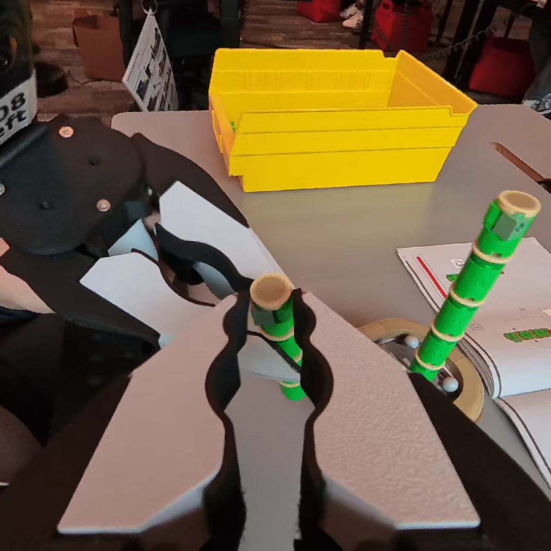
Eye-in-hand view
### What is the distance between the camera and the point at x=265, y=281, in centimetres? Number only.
15.6

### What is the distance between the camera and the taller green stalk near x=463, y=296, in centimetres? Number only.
19.4

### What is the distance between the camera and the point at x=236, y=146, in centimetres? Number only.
47.6

